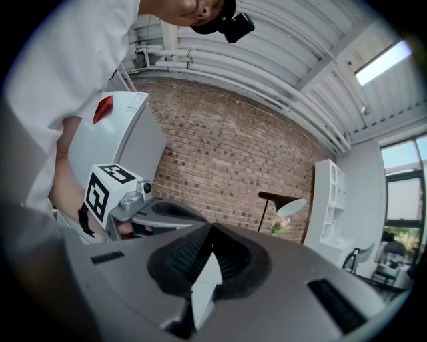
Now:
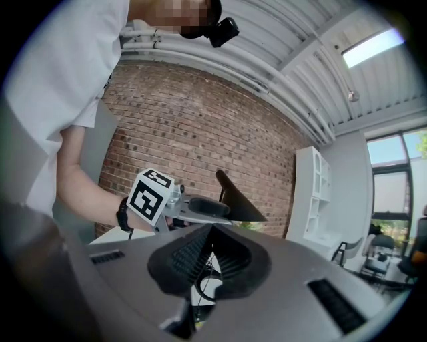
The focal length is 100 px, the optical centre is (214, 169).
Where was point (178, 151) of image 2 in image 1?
[219, 168]
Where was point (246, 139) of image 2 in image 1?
[273, 155]
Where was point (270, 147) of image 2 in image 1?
[292, 161]
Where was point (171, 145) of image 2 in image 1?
[214, 162]
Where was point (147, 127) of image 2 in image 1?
[192, 146]
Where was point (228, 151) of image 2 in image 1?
[259, 166]
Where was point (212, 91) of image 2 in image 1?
[243, 112]
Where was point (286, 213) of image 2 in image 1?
[305, 220]
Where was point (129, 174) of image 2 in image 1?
[179, 185]
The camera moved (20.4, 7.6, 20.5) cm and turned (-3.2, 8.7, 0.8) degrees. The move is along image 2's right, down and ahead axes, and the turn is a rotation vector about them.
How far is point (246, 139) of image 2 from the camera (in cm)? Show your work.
In image 1: (273, 155)
Lens distortion: too large to triangulate
Depth by eye ≈ 104.3 cm
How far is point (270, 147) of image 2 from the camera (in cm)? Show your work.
In image 1: (292, 161)
Lens distortion: too large to triangulate
Depth by eye ≈ 115.6 cm
